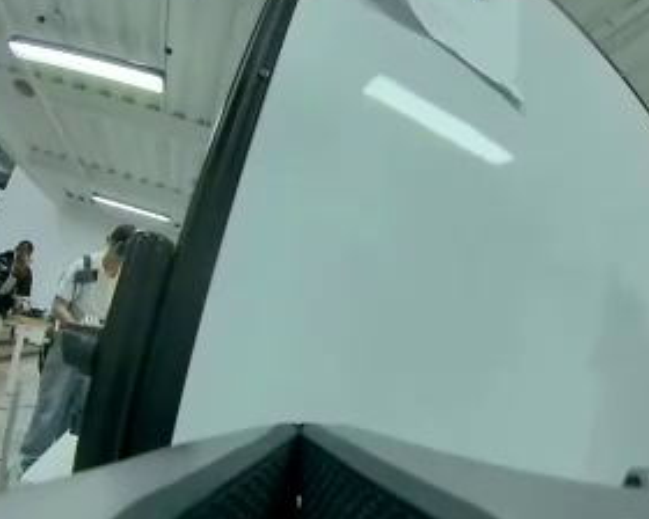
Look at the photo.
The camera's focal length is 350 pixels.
the surface at (103, 452) depth value: 11.8 centimetres
the surface at (585, 260) distance to camera: 29.7 centimetres
estimated depth of the surface at (117, 98): 254.4 centimetres
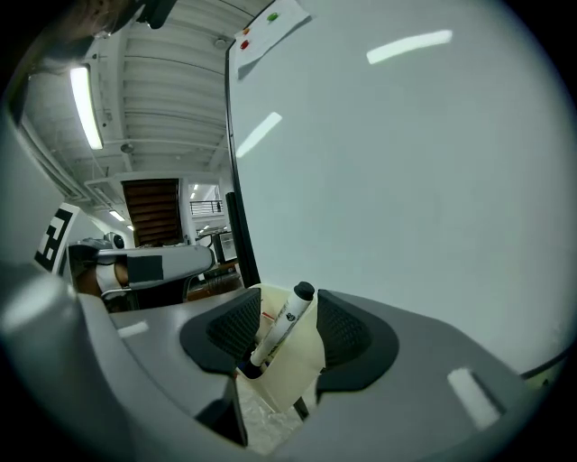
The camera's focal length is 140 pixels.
the surface at (360, 146) depth value: 9.5 centimetres
the surface at (173, 148) distance to camera: 173.9 centimetres
estimated depth of the surface at (186, 288): 11.9 centimetres
